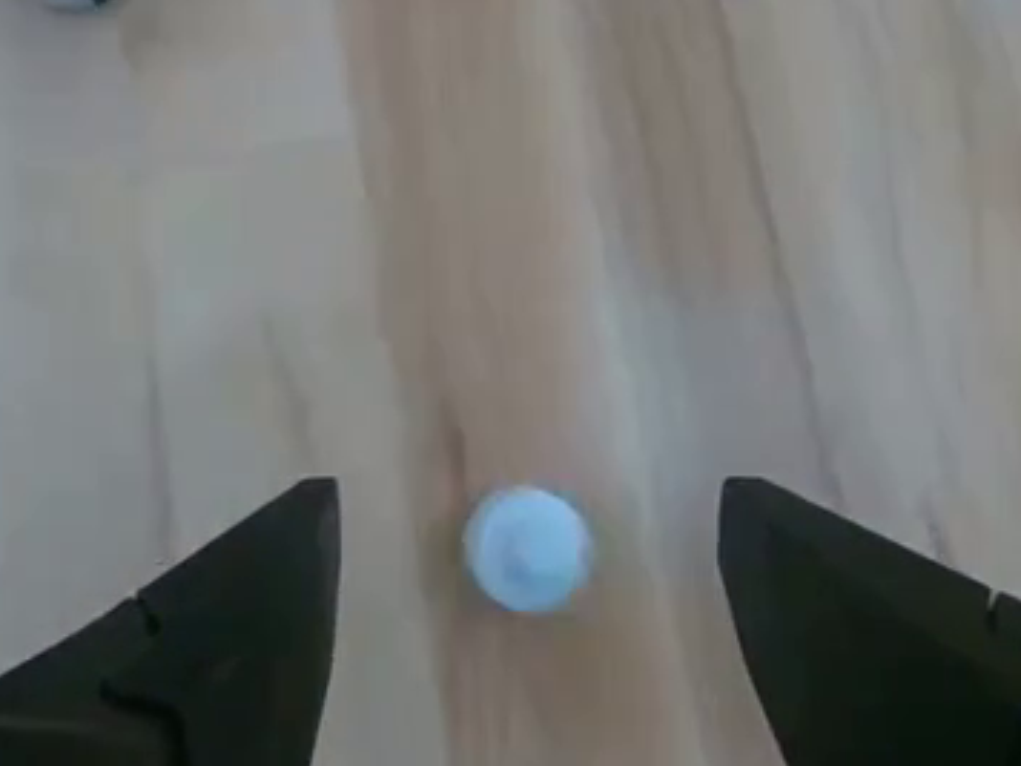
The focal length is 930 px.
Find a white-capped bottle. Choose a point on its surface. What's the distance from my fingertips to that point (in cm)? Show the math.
Where the fingertips would meet: pixel (530, 509), depth ≈ 10.9 cm
White-capped bottle: pixel (523, 546), depth ≈ 13.4 cm
Forward = object depth - fingertip depth = 13.4 - 10.9 = 2.5 cm
Right of the fingertips ≈ 0.1 cm
Down from the fingertips ≈ 1.0 cm
Straight-line distance = √(forward² + right² + down²) = √(2.5² + 0.1² + 1.0²) = 2.7 cm
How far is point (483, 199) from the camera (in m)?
0.18
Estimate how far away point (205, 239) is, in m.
0.18
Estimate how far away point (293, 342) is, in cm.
17.7
